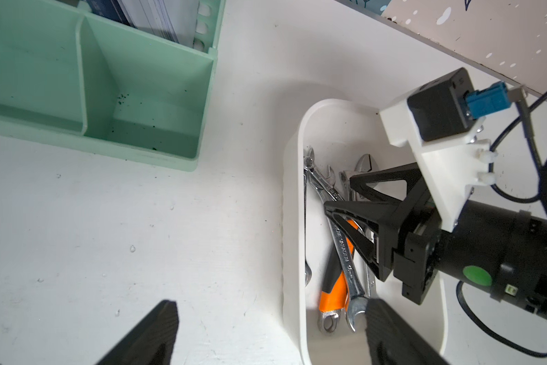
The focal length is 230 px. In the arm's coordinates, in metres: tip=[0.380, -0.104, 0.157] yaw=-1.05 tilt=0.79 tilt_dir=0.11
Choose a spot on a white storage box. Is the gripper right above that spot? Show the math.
White storage box: at (342, 129)
Going straight down, the gripper lands at: (217, 267)
Error right in the image ~ 0.138 m
Error up in the image ~ 0.147 m
Image right, in the arm's axes = (cos(yaw), sin(yaw)) = (cos(-1.05), sin(-1.05)) = (0.498, -0.867)
Image up, in the arm's axes = (-sin(yaw), cos(yaw)) = (0.867, 0.498)
Move = error right * image right + error up * image up = 0.138 * (0.498, -0.867) + 0.147 * (0.867, 0.498) = (0.196, -0.046) m
Goal = tip + move = (0.380, -0.104) + (0.196, -0.046) = (0.576, -0.150) m
Length of the move = sqrt(0.196**2 + (-0.046)**2) = 0.201 m
Lined up (within 0.02 m)? 0.201 >= 0.02, so no
